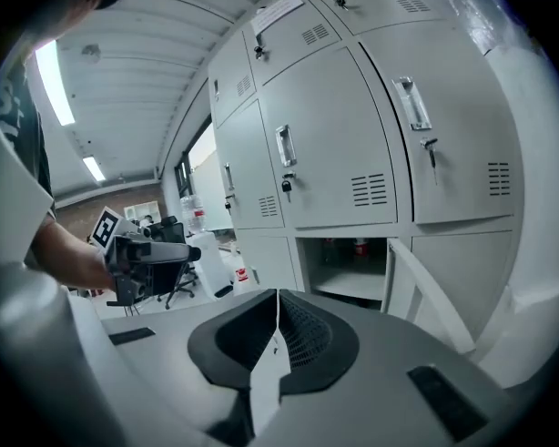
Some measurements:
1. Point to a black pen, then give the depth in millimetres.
black pen not visible
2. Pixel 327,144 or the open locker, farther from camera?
the open locker
